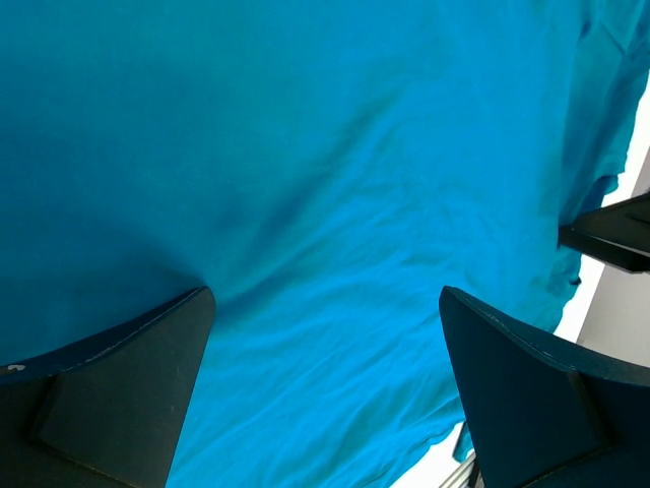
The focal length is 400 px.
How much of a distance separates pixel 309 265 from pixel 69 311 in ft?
0.295

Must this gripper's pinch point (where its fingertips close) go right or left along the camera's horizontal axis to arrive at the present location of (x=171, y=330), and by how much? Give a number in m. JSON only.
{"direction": "left", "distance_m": 0.043}

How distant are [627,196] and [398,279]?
21.58 inches

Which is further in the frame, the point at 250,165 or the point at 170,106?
the point at 250,165

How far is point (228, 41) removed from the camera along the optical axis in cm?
11.9

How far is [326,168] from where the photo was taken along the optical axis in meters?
0.162

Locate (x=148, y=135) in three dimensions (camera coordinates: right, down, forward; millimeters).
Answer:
(-51, -33, 113)

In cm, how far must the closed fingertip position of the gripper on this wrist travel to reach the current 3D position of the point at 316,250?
3.0

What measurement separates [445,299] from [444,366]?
18.2 centimetres

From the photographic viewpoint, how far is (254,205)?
14.5 cm

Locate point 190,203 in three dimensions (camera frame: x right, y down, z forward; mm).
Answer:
(-44, -15, 129)

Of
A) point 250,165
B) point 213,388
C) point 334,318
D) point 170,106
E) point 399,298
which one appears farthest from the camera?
point 399,298

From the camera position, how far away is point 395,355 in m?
0.254

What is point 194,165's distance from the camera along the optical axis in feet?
0.410

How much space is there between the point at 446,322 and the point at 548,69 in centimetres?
21.8

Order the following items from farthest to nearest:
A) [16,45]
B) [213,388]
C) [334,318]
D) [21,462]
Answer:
[334,318] → [213,388] → [16,45] → [21,462]

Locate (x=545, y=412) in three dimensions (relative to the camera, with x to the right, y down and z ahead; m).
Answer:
(0.043, 0.032, 0.078)

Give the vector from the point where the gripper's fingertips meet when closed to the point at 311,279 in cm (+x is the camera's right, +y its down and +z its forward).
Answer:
(-0.5, -0.4, 2.8)

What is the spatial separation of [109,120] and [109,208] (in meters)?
0.024

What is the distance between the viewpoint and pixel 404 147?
0.194 meters

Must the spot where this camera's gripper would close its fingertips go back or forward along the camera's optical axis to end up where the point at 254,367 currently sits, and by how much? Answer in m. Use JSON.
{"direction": "forward", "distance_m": 0.026}

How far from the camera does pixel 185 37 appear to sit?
0.111 metres

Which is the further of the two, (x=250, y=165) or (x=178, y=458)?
(x=178, y=458)

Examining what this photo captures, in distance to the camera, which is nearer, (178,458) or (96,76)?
(96,76)

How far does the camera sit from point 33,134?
0.096 meters

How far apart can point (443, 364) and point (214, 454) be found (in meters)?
0.188

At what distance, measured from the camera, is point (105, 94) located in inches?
4.06
